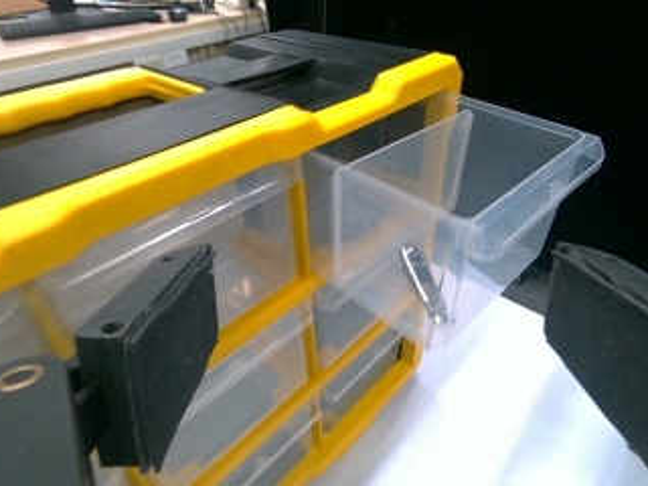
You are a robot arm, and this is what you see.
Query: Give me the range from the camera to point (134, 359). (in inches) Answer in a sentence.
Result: The distance between the lens and point (134, 359) is 2.6 inches.
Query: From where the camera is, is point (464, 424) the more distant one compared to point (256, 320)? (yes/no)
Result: Yes
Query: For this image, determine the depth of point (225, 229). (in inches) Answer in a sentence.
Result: From the lens, point (225, 229) is about 8.1 inches away.
